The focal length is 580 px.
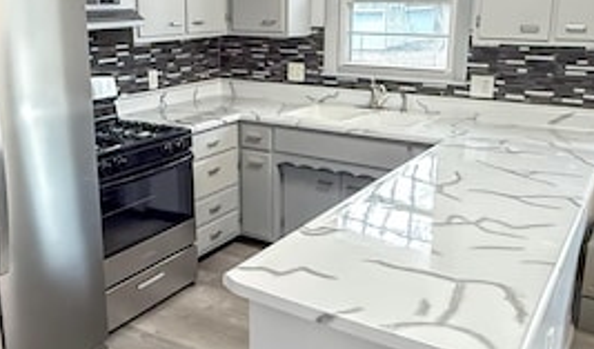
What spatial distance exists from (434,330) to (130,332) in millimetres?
2003

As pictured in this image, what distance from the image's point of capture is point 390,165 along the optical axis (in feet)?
9.97

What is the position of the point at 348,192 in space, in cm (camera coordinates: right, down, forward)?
(29, 9, 327)

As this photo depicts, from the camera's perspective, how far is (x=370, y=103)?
359cm

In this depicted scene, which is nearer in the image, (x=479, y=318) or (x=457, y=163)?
(x=479, y=318)

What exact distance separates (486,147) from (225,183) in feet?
5.11

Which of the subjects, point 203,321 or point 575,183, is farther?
point 203,321

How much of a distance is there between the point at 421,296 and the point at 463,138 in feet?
5.60

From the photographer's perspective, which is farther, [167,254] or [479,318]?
[167,254]

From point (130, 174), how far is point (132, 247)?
36 cm

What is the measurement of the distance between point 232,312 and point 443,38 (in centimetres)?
196

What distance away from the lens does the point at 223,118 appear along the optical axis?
336cm

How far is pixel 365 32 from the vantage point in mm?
3618

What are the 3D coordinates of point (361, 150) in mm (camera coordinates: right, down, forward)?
(349, -138, 3100)

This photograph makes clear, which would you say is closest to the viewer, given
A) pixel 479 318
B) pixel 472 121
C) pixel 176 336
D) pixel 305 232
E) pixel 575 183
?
pixel 479 318

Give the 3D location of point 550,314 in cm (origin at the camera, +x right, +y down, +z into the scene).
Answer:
(76, 42, 176)

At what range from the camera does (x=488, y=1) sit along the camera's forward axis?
281 cm

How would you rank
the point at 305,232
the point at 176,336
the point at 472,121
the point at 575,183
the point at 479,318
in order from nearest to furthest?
1. the point at 479,318
2. the point at 305,232
3. the point at 575,183
4. the point at 176,336
5. the point at 472,121

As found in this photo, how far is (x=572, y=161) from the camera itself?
2444 mm

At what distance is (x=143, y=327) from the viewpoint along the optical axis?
9.26 feet

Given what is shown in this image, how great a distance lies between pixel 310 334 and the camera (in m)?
1.32

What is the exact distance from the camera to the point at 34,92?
206 cm

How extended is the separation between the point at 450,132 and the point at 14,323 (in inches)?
85.0
